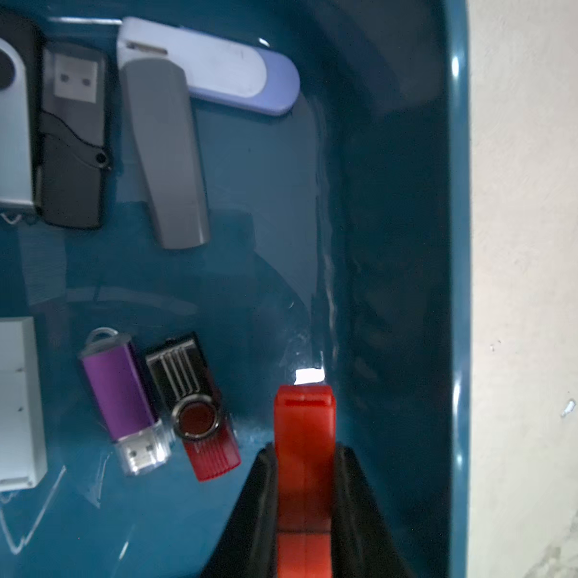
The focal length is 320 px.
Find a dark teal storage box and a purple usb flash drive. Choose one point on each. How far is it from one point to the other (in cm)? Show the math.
Dark teal storage box: pixel (327, 280), depth ≈ 13.0 cm
Purple usb flash drive: pixel (137, 432), depth ≈ 11.8 cm
Difference across the image ≈ 8.7 cm
Depth difference = 13.0 − 11.8 = 1.2 cm
Straight-line distance = √(difference across the image² + depth difference²) = √(8.7² + 1.2²) = 8.8 cm
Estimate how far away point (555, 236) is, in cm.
15.7
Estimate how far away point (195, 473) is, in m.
0.124
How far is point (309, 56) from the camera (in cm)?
11.3
